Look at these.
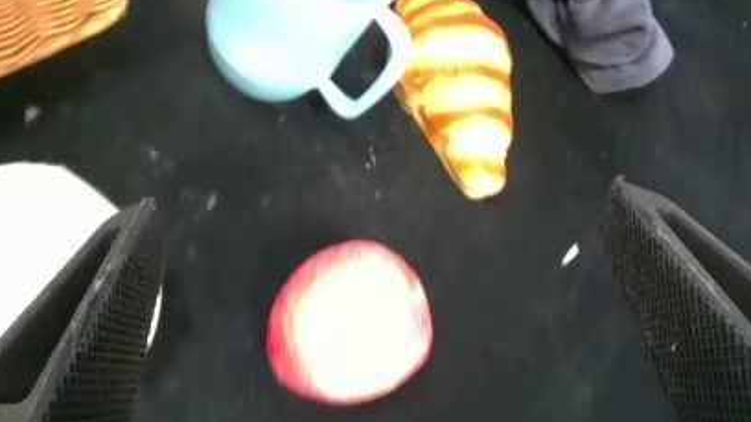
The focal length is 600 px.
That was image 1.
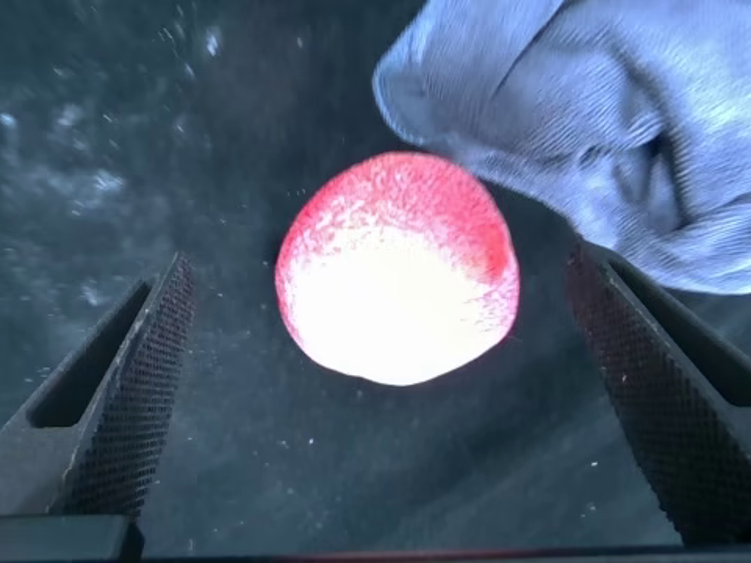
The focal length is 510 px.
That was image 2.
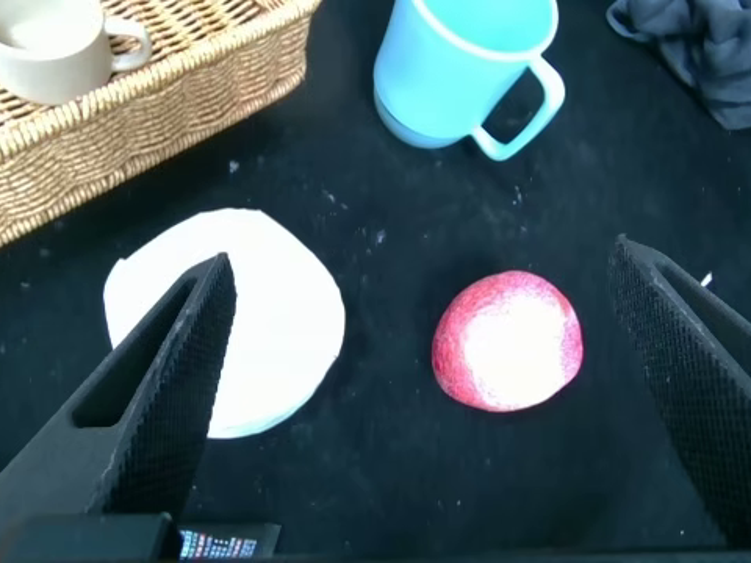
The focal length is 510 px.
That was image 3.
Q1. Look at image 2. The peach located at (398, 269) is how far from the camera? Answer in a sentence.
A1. The camera depth at the peach located at (398, 269) is 12.2 cm.

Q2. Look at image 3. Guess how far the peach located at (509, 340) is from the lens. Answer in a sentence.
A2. From where the picture was taken, the peach located at (509, 340) is about 22.5 cm away.

